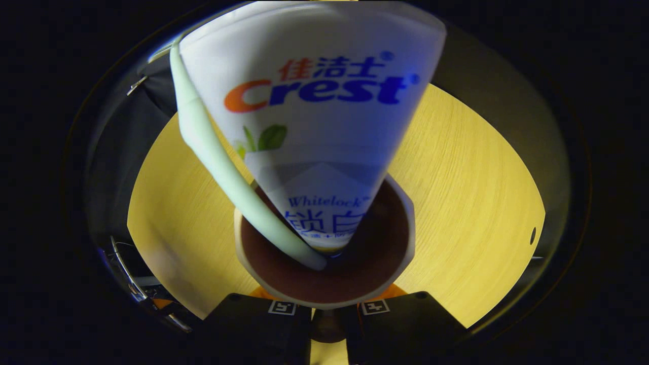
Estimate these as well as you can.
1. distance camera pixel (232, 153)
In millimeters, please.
The depth is 194 millimeters.
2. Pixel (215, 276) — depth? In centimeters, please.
Around 17.2 centimeters.
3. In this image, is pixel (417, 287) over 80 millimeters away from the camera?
yes
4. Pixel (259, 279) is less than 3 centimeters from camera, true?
no
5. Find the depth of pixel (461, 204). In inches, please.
Maybe 6.5 inches.
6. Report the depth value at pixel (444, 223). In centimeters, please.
The depth is 16.4 centimeters.
